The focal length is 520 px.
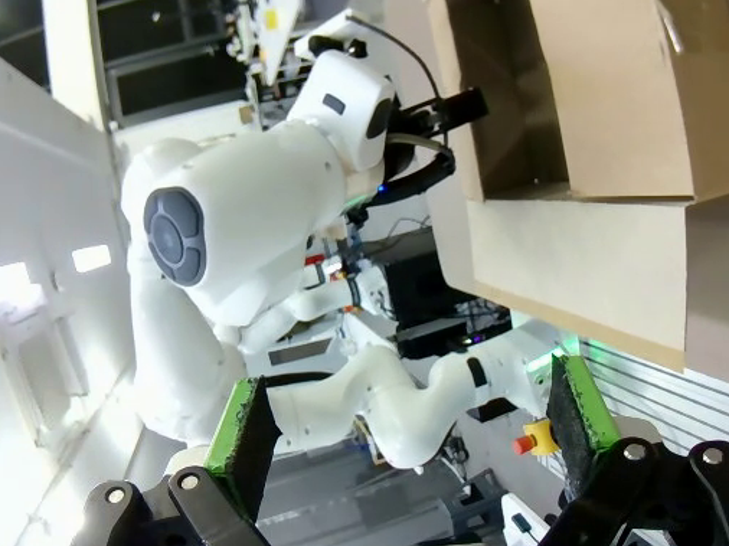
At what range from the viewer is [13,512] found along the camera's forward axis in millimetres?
1530

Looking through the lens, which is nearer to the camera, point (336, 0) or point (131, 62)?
point (336, 0)

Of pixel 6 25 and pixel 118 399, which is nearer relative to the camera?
pixel 118 399

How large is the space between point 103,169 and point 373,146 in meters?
4.91

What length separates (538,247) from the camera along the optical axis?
1.650ft

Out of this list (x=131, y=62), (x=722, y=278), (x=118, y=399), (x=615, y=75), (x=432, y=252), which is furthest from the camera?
(x=131, y=62)

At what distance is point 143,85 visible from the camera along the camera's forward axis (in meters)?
5.01

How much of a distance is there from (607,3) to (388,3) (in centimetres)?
73.7

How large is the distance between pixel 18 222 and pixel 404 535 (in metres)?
3.56

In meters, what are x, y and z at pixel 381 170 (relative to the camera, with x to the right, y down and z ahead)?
(0.013, -0.081, 0.410)

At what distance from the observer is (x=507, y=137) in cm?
62.9

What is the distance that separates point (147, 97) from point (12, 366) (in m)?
3.92

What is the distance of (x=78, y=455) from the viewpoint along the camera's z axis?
7.559 ft

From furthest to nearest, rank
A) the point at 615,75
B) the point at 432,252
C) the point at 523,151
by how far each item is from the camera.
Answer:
the point at 432,252, the point at 523,151, the point at 615,75

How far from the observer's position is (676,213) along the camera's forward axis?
31.5 centimetres

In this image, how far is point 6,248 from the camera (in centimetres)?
221.9

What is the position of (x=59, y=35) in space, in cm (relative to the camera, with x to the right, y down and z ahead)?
(-293.5, -223.3, 407.5)

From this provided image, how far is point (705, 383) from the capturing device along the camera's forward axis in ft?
2.00

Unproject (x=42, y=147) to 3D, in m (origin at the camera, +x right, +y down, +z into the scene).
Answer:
(-2.186, -0.829, 3.032)

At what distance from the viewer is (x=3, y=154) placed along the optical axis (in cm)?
240.1

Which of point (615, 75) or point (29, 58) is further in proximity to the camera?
point (29, 58)

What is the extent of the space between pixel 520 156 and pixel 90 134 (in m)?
4.66

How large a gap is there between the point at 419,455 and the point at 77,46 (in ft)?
16.45
